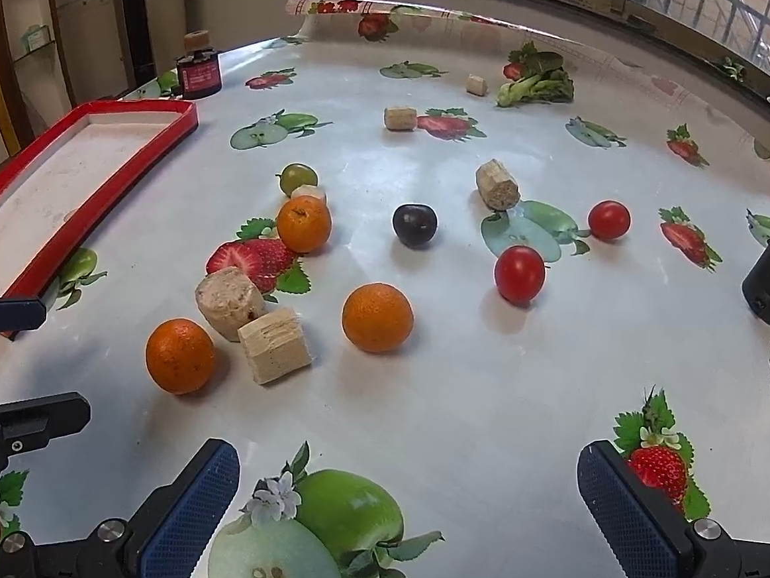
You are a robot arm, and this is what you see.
The blocks sit 7.2 inches from the camera.
The tray sits 8.8 inches from the camera.
The tomatoes sit 8.8 inches from the camera.
The real width of one of the tomatoes is roughly 1.2 inches.
The physical width of one of the blocks comes out to 1.2 inches.
